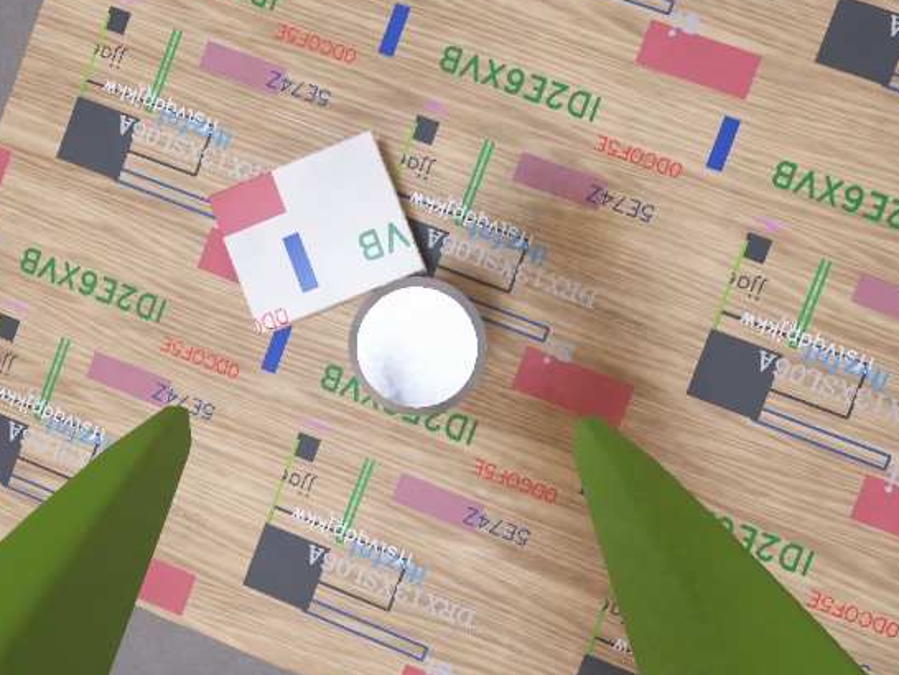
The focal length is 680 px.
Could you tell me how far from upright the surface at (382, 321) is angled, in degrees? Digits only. 90
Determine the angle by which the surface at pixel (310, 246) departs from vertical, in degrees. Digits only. 90
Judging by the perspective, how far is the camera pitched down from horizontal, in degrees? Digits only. 87
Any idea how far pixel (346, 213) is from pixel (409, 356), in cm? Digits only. 12
